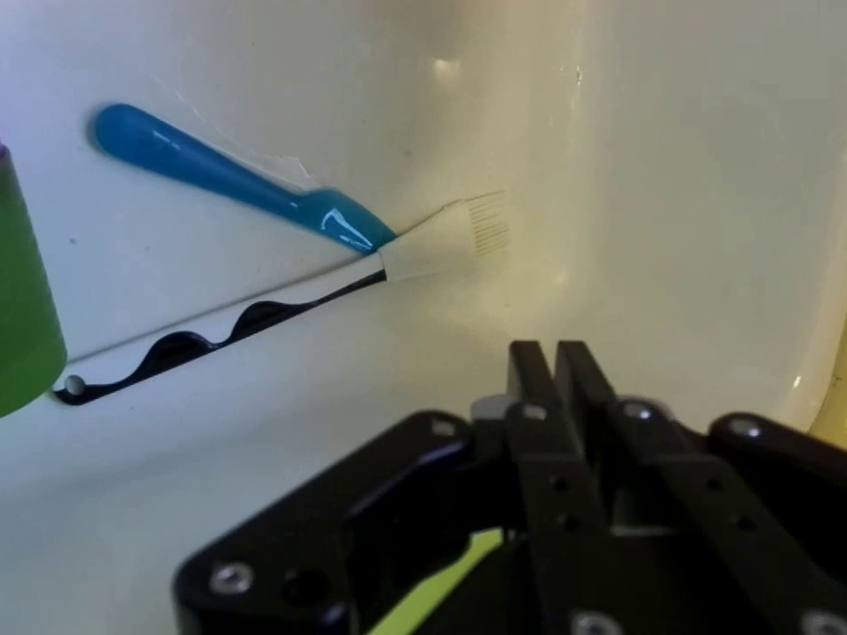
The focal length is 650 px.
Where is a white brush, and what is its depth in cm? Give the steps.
Pixel: (463, 232)
Edge pixels: (60, 399), (506, 214)
Apparent size = sqrt((506 - 60)**2 + (399 - 214)**2) = 483 px
Real size ~ 25.4 cm
Depth = focal length * real size / apparent size = 650 * 25.4 / 483 = 34.2 cm
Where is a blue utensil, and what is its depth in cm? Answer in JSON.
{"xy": [149, 144], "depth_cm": 27.6}
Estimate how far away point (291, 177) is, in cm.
31.8
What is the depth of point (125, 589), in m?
0.321
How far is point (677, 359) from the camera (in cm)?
37.3
